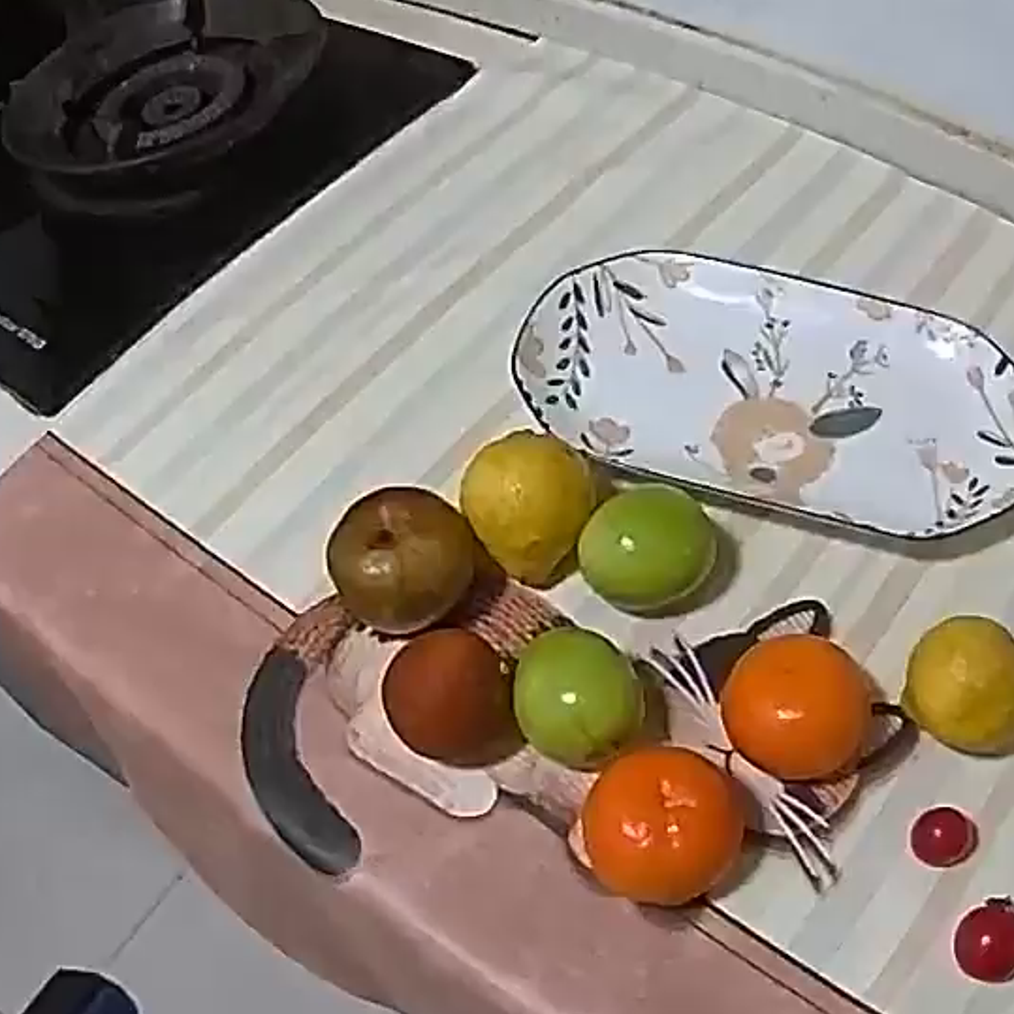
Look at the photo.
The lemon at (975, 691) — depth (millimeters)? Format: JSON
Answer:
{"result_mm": 467}
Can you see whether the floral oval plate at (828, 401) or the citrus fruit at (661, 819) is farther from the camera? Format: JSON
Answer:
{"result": "floral oval plate"}
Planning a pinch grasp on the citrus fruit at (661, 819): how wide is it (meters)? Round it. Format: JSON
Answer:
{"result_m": 0.06}
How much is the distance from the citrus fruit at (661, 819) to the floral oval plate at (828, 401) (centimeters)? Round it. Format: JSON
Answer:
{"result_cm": 26}
